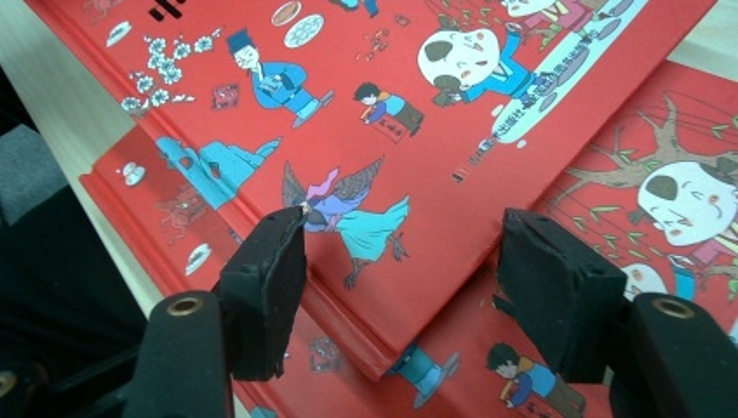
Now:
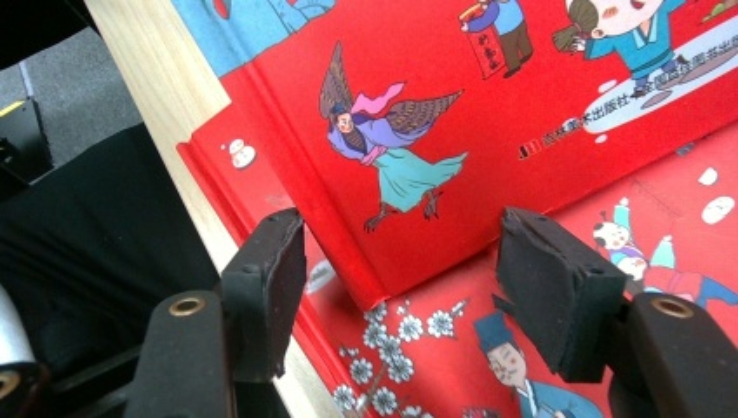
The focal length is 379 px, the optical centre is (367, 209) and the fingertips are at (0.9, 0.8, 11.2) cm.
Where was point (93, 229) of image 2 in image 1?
[30, 281]
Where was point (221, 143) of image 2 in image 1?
[118, 168]
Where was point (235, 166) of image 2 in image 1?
[128, 184]
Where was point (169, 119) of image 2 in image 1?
[84, 162]
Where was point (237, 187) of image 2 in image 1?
[130, 202]
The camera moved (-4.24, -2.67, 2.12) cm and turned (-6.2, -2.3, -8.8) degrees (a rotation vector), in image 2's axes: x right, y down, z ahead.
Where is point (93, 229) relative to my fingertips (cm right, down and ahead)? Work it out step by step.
In image 1: (30, 281)
Lens distortion: small
With the camera's turn undone = (30, 281) rotated by (6.2, 2.3, 8.8) degrees = (55, 189)
Shift in y = 189 - 229 = -40 px
Pixels from centre = 189 - 209 = -20 px
Depth = (focal length × move down - pixels from centre × move ahead) / shift = (379 × (-2.67) - (-20) × 2.12) / (-40) = (-1011.93 - (-42.4)) / (-40) = -969.53 / (-40) = 24.2 cm
Right of the camera ≈ -17.7 cm
Down from the camera ≈ 1.3 cm
Offset = (right, down, depth) - fingertips = (-17.7, 1.3, 24.2) - (0.9, 0.8, 11.2) = (-18.6, 0.5, 13.0) cm
Is that point where the fingertips would close? no
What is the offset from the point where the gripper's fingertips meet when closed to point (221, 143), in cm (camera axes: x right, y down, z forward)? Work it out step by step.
In image 1: (118, 168)
Lens distortion: small
With the camera's turn undone = (118, 168) rotated by (6.2, 2.3, 8.8) degrees = (146, 91)
Shift in x = 146 - 221 = -75 px
Pixels from centre = 146 - 367 = -221 px
Depth = (focal length × move right - pixels from centre × move ahead) / shift = (379 × (-4.24) - (-221) × 2.12) / (-75) = (-1606.96 - (-468.52)) / (-75) = -1138.44 / (-75) = 15.2 cm
Right of the camera = (x - centre x) × depth / focal length = (221 - 367) × 15.2 / 379 = -5.9 cm
Down from the camera = (y - centre y) × depth / focal length = (143 - 209) × 15.2 / 379 = -2.6 cm
Offset = (right, down, depth) - fingertips = (-5.9, -2.6, 15.2) - (0.9, 0.8, 11.2) = (-6.8, -3.4, 4.0) cm
Is that point where the fingertips would close? no
